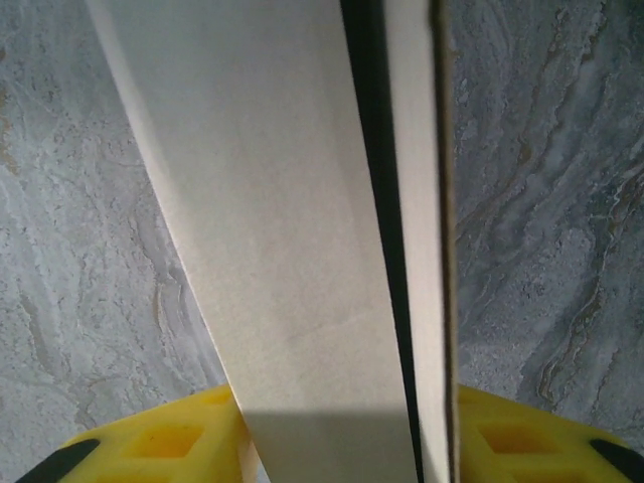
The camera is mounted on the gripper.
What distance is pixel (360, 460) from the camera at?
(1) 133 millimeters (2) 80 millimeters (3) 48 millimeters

(2) 80 millimeters

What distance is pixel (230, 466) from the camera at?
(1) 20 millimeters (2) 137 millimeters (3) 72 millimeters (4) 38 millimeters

(3) 72 millimeters

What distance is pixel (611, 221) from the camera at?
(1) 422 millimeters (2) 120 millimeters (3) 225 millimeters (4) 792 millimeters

(3) 225 millimeters

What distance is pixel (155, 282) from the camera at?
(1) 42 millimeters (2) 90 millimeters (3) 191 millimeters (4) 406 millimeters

(3) 191 millimeters

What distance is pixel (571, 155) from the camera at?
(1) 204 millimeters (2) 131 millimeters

(1) 204 millimeters

